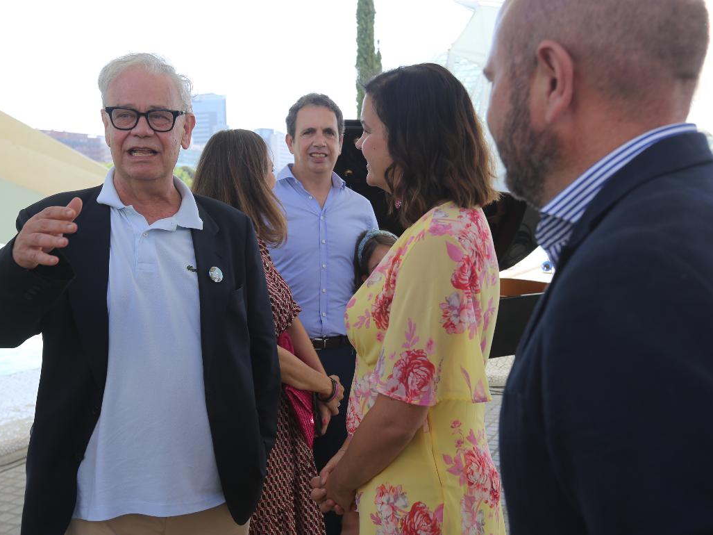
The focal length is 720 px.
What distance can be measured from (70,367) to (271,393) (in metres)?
0.58

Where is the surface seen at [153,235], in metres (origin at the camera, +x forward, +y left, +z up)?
(1.90, 0.53, 0.08)

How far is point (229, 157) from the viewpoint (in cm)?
268

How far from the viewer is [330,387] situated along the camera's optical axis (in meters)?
2.59

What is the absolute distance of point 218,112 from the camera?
26.3 m

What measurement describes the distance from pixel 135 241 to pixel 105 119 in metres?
0.38

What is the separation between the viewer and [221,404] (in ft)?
6.10

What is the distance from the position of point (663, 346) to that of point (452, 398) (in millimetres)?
949

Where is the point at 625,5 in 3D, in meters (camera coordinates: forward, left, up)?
(0.84, -0.31, 0.30)

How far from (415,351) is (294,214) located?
1823 millimetres

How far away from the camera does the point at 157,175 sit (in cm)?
196

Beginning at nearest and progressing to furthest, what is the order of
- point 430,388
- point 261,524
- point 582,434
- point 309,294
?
point 582,434 < point 430,388 < point 261,524 < point 309,294

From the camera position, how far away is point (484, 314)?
172 cm

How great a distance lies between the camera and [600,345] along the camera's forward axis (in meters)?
0.70

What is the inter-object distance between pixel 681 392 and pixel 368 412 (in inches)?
40.4

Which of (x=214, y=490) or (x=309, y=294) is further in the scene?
(x=309, y=294)

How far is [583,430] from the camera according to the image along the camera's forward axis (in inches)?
28.0

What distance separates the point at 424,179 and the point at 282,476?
1176 mm

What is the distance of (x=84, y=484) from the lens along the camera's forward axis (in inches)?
68.6

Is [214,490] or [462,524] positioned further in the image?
[214,490]

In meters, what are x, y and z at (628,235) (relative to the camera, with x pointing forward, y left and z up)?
(0.72, -0.27, 0.03)

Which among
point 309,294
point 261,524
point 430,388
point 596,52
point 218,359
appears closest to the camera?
point 596,52

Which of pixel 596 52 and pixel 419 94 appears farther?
pixel 419 94
